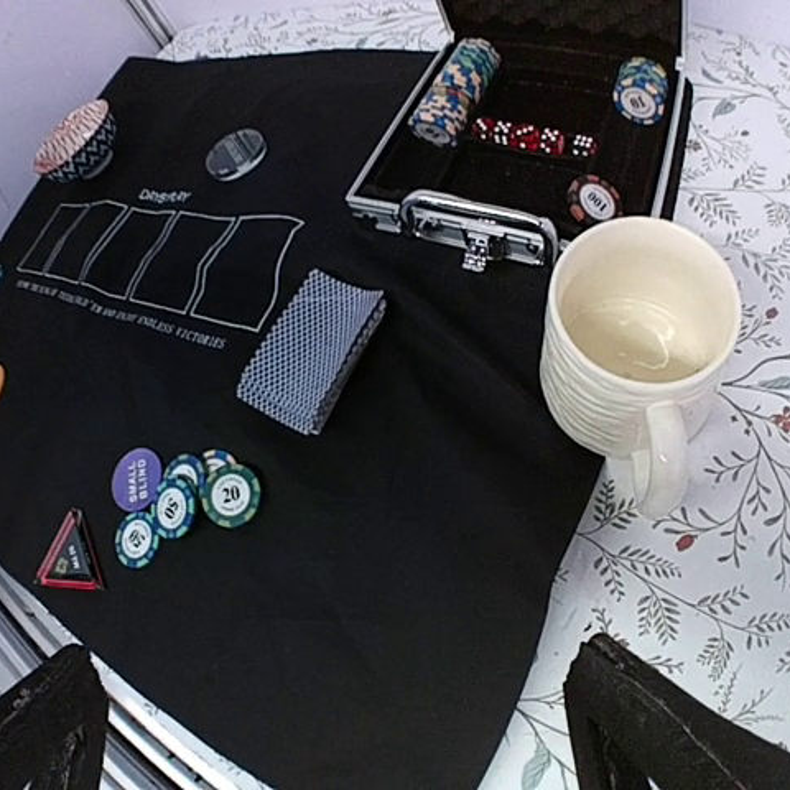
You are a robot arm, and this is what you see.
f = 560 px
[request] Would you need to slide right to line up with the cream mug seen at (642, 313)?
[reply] Yes.
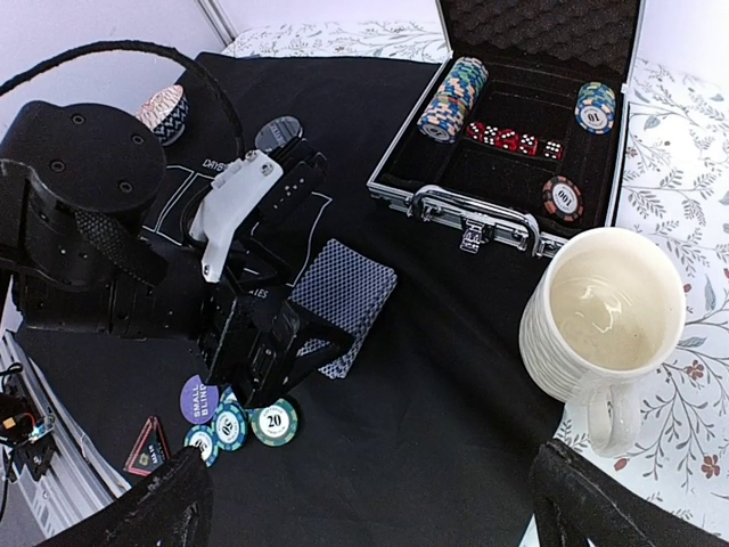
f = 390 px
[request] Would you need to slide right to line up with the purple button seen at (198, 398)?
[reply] No.
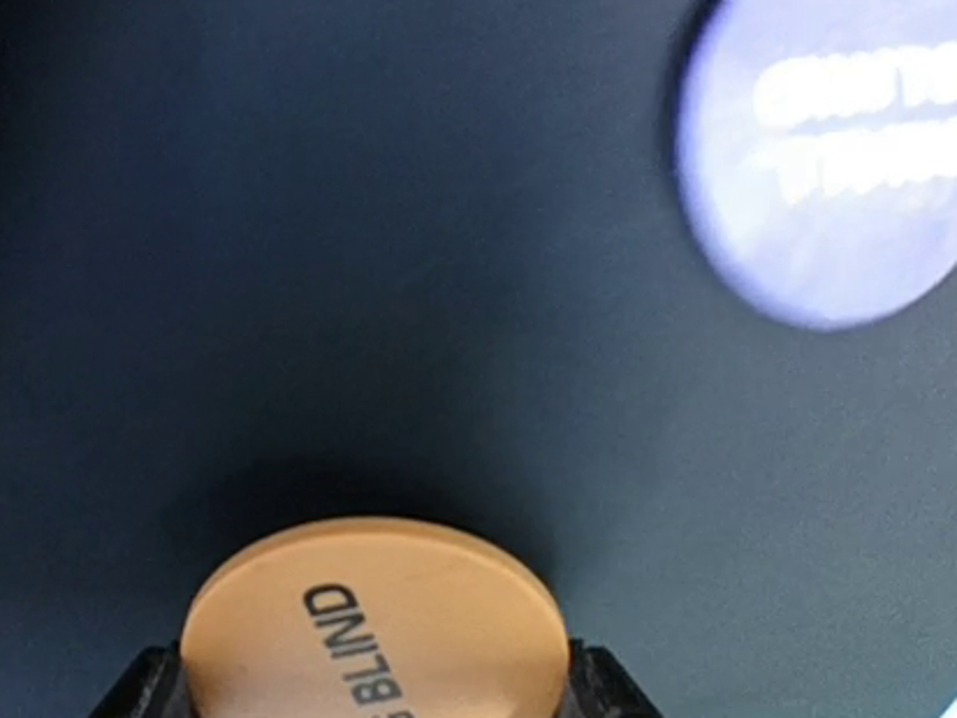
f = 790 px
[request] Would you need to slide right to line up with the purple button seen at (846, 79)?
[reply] Yes.
